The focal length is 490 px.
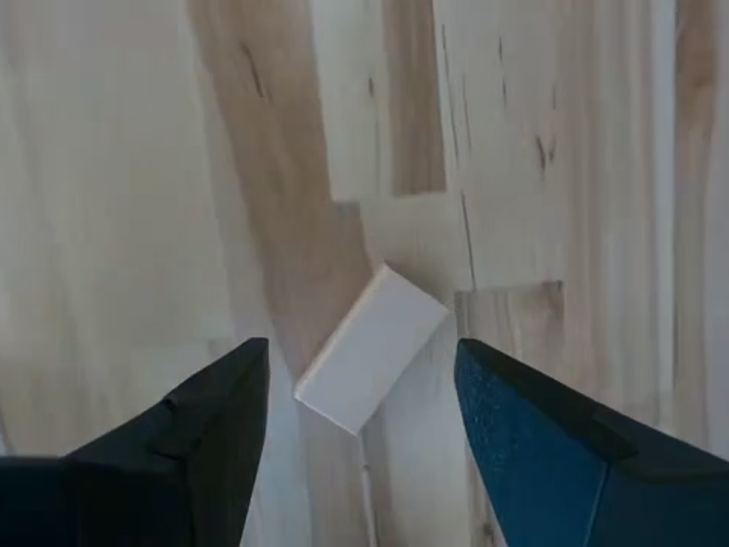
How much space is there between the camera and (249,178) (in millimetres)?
185

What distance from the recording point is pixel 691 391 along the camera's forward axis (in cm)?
21.4

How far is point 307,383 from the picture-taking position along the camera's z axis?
0.613 ft

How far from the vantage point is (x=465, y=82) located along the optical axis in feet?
0.614

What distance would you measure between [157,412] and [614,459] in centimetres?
6.1

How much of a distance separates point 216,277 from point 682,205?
0.607 ft

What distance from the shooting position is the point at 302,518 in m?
0.208

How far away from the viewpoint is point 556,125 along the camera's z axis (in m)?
0.193

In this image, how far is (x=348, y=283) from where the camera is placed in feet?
0.639

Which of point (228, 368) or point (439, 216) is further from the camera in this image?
point (439, 216)

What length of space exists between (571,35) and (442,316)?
115 mm

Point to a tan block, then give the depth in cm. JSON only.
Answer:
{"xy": [371, 348], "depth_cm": 18.6}

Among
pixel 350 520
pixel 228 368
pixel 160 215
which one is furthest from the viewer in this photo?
pixel 350 520

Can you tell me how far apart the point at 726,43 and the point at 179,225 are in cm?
21.7

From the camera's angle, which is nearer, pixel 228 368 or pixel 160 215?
pixel 228 368

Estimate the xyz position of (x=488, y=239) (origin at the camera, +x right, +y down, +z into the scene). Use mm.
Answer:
(48, -13, 197)

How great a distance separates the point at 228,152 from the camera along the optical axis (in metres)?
0.183

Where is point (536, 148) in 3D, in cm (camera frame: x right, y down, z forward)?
(6.5, -4.8, 19.3)
